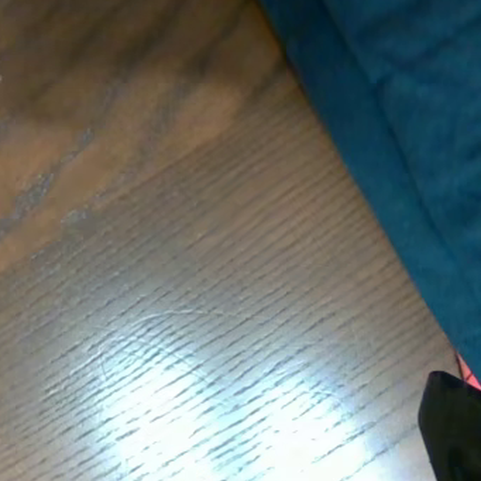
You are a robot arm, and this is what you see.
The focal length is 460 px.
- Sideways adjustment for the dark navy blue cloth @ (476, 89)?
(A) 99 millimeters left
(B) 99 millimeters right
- (B) 99 millimeters right
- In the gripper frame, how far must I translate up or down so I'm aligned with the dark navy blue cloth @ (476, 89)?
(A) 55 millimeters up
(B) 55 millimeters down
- (A) 55 millimeters up
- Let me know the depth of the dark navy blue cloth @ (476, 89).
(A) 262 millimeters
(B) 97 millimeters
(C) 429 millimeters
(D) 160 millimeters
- (D) 160 millimeters
